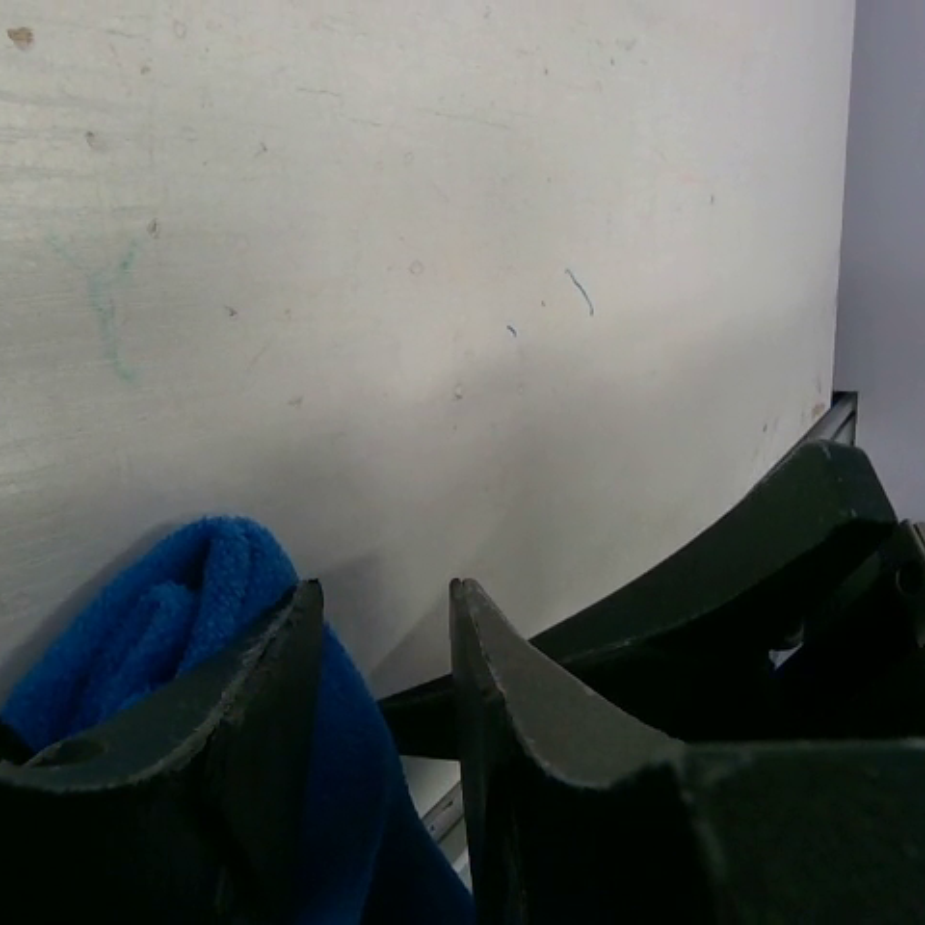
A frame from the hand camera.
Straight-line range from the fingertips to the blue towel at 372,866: 52 millimeters.
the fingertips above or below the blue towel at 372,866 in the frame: Above.
